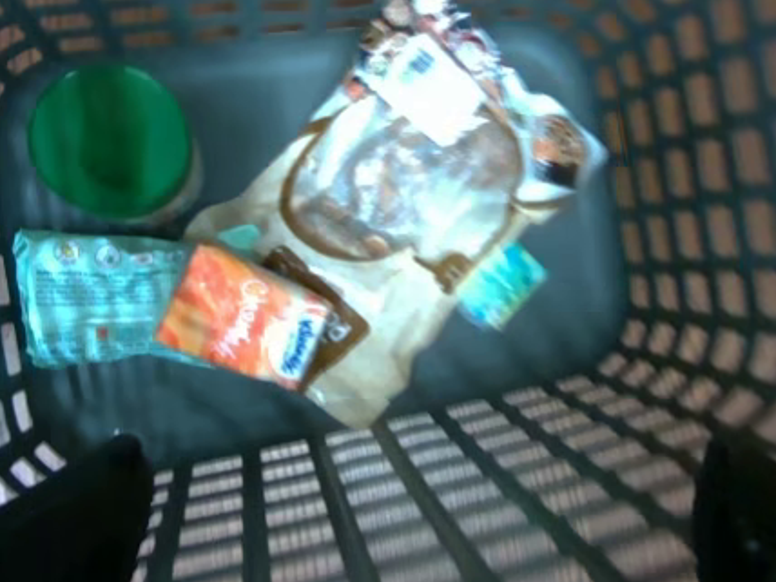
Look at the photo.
<question>What vertical jog, in the tool frame, puts the fingertips in line with the green-lidded container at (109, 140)?</question>
<answer>Up: 0.8 cm</answer>
<question>Are my finger tips less than 10 cm off from the orange pouch?
1: No 2: Yes</question>
<answer>1</answer>
<question>Should the hand be moved left or right to match up with the green-lidded container?
1: right 2: left</question>
<answer>2</answer>
<question>What's the forward offset of the green-lidded container from the fingertips along the tool axis?
1: 6.3 cm 2: 30.5 cm 3: 18.0 cm 4: 10.6 cm</question>
<answer>3</answer>
<question>How far does the teal packet sit to either side of the jaws?
1: left: 15.7 cm 2: right: 15.7 cm</question>
<answer>1</answer>
<question>Find the distance between the teal packet and the camera.
1: 29.7 cm 2: 20.9 cm 3: 14.7 cm</question>
<answer>1</answer>
